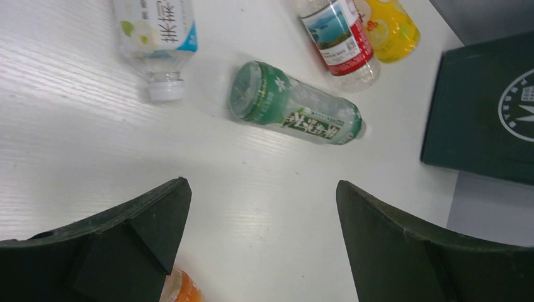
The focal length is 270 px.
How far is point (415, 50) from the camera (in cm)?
53.5
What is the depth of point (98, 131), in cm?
24.3
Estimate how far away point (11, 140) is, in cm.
21.0
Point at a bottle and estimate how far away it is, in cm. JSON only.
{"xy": [154, 22], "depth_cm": 20.5}
